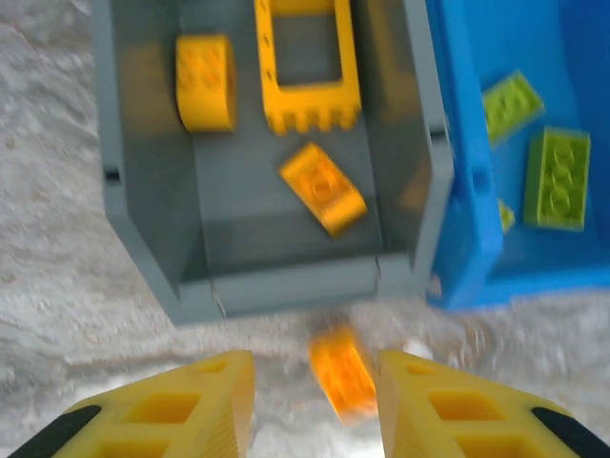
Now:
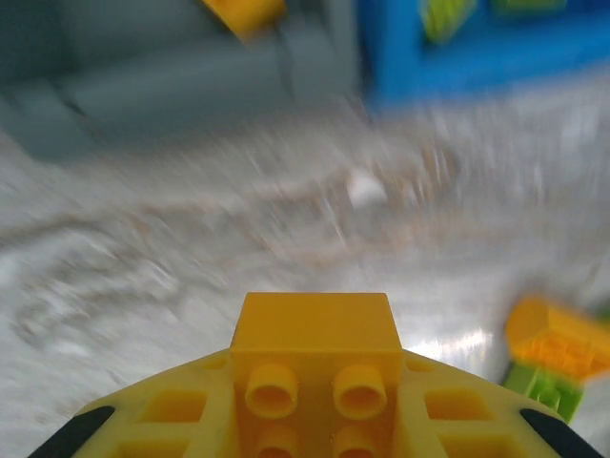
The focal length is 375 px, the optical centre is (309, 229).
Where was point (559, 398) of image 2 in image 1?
out of view
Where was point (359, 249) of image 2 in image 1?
hidden
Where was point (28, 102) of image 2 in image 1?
[189, 297]
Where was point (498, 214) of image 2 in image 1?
[526, 385]
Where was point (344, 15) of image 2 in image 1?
[427, 259]
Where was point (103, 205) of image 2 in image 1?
[201, 345]
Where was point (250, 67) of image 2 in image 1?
[351, 281]
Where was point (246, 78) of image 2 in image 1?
[347, 287]
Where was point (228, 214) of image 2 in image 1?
[302, 363]
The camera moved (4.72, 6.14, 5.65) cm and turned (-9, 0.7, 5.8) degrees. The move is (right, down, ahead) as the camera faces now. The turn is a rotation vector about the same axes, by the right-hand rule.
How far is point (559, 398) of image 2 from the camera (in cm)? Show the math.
Same point in image 1: out of view, so can't triangulate
Depth ≈ 21.2 cm
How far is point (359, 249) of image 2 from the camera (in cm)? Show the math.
Same point in image 1: hidden, so can't triangulate
Depth ≈ 22.3 cm
